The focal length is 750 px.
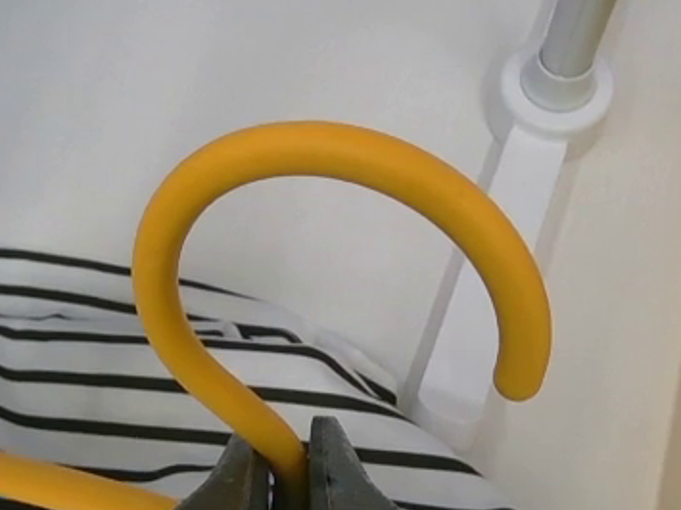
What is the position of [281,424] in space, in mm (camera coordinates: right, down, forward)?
(-10, 27, 119)

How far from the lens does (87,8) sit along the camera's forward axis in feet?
1.404

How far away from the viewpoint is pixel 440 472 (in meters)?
0.289

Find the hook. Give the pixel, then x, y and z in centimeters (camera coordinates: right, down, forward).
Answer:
[313,144], at (-0.3, -1.3, 9.1)

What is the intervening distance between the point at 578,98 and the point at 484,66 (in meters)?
0.065

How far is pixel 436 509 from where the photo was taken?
28.2cm

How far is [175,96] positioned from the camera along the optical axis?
40.5 centimetres

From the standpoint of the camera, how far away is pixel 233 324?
1.131ft

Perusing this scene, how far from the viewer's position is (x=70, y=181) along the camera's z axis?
15.06 inches

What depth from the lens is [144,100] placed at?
15.88 inches

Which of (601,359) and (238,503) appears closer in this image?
(238,503)

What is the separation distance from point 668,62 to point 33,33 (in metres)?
0.345

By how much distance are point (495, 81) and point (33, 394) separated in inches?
10.99

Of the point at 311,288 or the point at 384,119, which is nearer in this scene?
the point at 311,288

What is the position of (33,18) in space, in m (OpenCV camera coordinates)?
(-0.171, -0.131, 0.425)

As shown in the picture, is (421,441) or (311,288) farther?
(311,288)

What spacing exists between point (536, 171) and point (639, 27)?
0.409 feet

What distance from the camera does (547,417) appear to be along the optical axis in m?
0.337
